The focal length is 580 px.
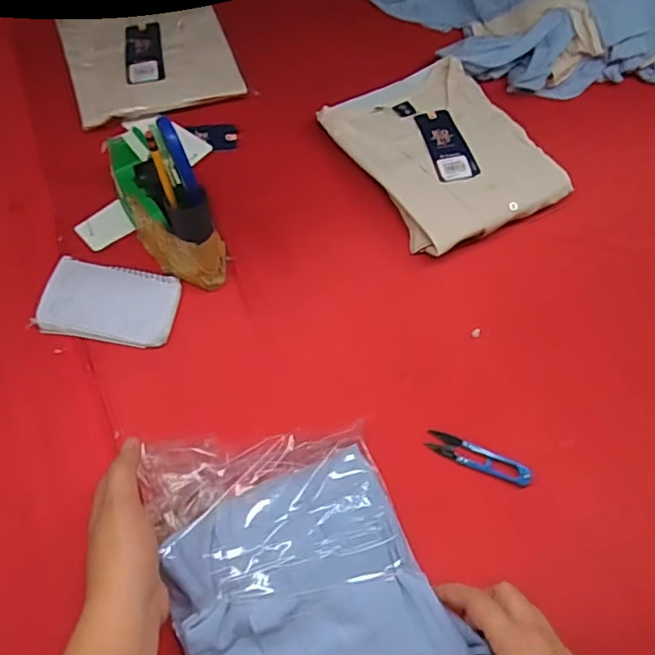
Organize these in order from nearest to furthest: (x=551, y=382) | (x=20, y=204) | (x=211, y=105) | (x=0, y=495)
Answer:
(x=0, y=495) → (x=551, y=382) → (x=20, y=204) → (x=211, y=105)

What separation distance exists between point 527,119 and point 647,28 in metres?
0.20

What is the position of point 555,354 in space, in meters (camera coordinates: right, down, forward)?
(0.244, 0.029, 0.621)

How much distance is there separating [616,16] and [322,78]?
42.5 cm

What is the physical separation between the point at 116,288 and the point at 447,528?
42.3 cm

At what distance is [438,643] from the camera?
1.541 ft

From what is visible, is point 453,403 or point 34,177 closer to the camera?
point 453,403

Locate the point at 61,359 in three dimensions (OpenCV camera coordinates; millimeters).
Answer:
(-272, 33, 593)

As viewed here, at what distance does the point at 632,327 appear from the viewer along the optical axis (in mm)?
633

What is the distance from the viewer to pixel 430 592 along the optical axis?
0.49 m

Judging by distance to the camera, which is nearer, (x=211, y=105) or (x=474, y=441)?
(x=474, y=441)

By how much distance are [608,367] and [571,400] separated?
0.06 metres

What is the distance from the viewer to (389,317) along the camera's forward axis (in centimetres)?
64.5

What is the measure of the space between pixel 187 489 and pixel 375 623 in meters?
0.20

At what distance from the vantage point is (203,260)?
61.2 centimetres

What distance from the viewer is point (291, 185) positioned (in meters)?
0.70

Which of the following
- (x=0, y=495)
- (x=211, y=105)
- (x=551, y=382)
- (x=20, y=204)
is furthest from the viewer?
(x=211, y=105)

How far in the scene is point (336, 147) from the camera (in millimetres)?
712

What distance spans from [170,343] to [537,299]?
1.337ft

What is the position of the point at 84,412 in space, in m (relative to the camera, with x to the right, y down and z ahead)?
(-0.239, 0.084, 0.572)

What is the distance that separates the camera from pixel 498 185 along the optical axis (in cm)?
68.7

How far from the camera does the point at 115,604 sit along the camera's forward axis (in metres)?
0.38

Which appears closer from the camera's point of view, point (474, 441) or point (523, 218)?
point (474, 441)
